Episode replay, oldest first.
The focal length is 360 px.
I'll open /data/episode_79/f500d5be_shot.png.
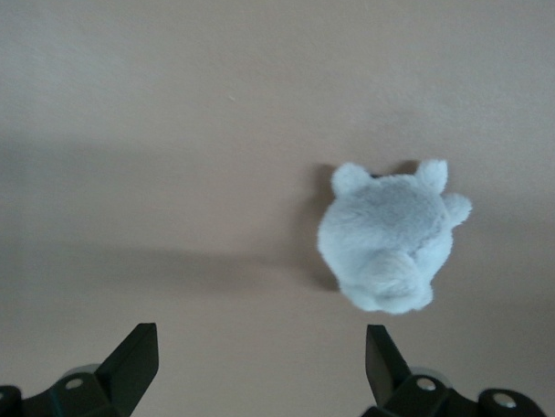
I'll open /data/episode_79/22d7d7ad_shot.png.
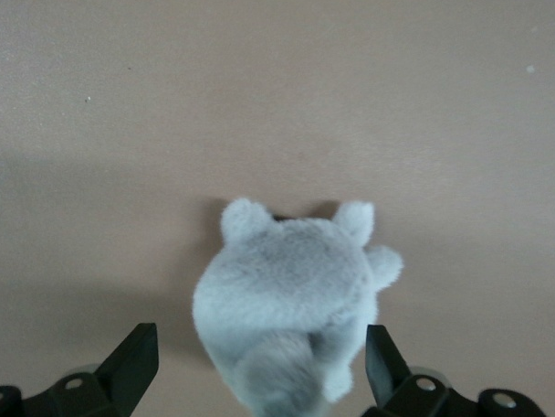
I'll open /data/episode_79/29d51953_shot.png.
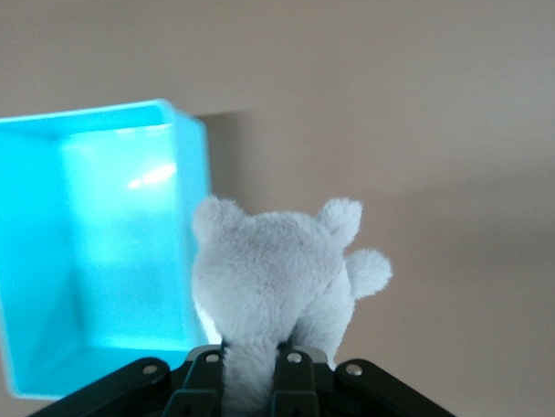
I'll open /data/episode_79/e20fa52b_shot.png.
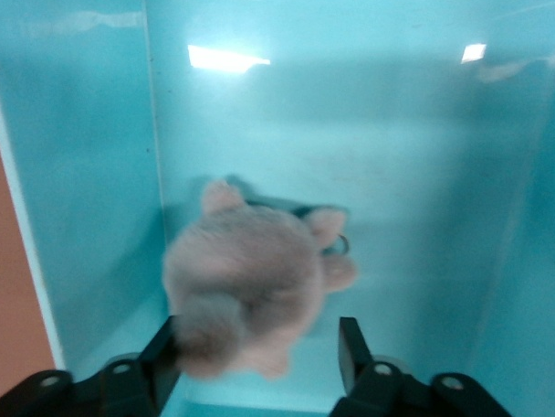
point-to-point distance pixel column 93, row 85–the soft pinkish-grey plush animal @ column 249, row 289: 112 mm
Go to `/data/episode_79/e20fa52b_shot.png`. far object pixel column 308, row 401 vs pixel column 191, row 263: Pixel column 308, row 401
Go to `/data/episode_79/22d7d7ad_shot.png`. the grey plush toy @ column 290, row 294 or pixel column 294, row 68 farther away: Pixel column 294, row 68
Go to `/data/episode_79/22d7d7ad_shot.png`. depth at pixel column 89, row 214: 182 mm
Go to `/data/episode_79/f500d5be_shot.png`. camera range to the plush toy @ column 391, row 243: 193 mm
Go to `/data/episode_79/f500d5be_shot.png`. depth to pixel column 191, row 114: 247 mm
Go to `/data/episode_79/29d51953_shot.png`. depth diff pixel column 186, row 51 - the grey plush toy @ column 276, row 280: 295 mm
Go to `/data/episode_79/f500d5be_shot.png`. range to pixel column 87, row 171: 250 mm
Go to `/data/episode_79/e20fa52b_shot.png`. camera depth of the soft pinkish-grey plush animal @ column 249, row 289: 165 mm
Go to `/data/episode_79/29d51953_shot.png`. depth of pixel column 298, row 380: 107 mm
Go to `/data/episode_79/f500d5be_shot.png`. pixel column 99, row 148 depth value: 248 mm
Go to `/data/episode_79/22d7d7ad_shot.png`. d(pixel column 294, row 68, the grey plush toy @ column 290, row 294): 125 mm
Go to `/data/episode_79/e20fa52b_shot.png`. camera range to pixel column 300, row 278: 174 mm
